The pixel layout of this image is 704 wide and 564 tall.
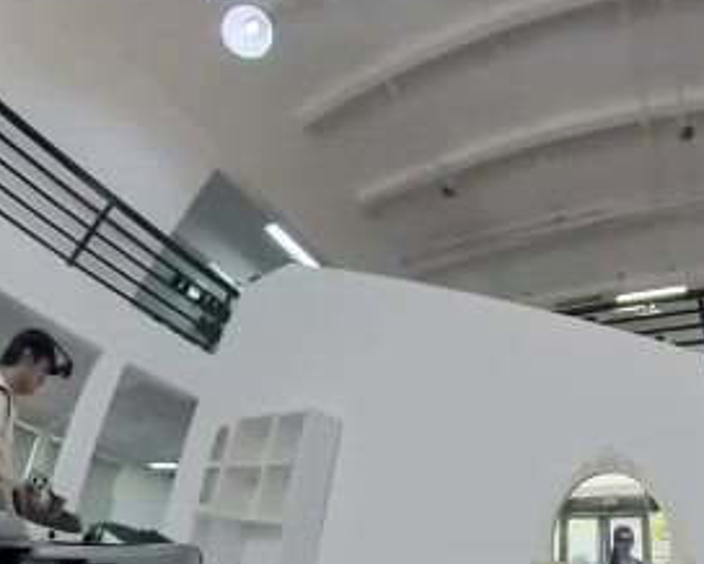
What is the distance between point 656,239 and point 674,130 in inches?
66.73

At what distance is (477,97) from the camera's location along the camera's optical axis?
4796 millimetres

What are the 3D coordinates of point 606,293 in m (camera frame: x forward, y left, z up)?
(5.431, -3.928, 0.046)

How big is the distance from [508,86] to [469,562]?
5.03 m

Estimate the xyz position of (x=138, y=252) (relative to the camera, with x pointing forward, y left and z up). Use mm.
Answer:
(4079, 2100, 377)

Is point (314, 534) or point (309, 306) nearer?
point (314, 534)

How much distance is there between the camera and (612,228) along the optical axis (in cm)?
506.5

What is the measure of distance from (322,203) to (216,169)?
1473 mm

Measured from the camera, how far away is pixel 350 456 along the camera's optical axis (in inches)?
79.46

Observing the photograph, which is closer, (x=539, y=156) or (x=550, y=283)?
(x=539, y=156)

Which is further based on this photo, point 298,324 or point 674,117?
point 674,117

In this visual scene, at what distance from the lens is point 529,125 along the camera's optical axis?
4.82 metres

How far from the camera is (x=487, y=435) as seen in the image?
5.100ft

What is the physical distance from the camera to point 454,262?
6.39m

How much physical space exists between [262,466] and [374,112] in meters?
4.61

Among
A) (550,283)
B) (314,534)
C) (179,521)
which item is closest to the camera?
(314,534)

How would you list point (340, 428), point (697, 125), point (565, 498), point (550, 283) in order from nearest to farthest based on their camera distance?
point (565, 498), point (340, 428), point (697, 125), point (550, 283)

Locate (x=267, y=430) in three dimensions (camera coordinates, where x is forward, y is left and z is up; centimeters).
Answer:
(227.2, 52.7, -83.4)

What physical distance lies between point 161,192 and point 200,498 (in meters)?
3.23

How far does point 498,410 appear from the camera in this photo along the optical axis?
1.60 m

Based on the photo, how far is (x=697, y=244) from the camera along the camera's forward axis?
4.59 metres

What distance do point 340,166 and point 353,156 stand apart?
281 millimetres

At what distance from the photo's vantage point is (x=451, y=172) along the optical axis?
5.42m
